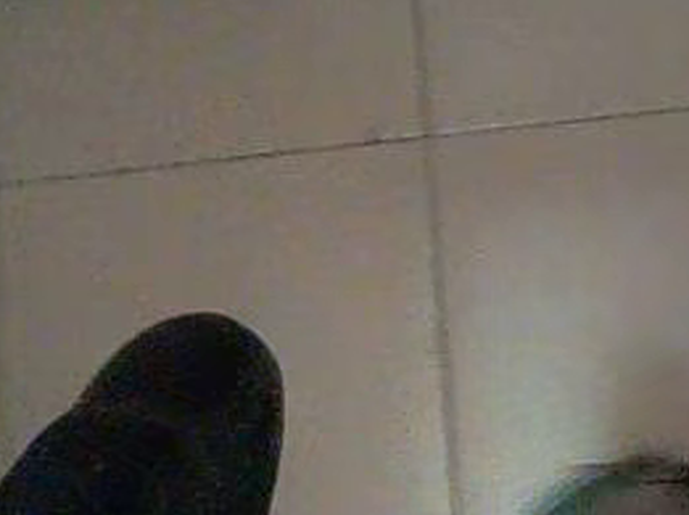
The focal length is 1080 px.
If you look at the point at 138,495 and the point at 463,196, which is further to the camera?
the point at 463,196

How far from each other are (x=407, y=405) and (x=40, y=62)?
0.325m

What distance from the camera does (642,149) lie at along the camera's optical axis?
60.7 centimetres

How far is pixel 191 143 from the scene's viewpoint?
2.291 ft

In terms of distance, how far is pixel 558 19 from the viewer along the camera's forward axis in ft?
2.047

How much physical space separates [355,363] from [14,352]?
23.0 centimetres

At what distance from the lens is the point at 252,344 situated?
10.4 centimetres

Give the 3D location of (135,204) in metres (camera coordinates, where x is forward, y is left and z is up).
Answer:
(0.710, 0.129, 0.033)

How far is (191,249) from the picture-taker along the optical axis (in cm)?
69.7

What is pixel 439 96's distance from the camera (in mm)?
647

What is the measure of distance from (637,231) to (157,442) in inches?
22.15

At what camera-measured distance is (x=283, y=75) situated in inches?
26.74

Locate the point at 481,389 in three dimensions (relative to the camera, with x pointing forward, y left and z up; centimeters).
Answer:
(63.6, -8.2, -7.9)

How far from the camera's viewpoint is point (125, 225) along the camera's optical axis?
2.336ft

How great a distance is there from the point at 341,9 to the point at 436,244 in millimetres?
155

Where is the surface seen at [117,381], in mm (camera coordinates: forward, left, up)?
(90, 18, -10)

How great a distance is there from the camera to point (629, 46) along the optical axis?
607mm

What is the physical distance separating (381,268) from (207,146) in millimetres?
136

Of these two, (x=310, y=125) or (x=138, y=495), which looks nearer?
(x=138, y=495)

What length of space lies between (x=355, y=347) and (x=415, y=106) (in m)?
0.151
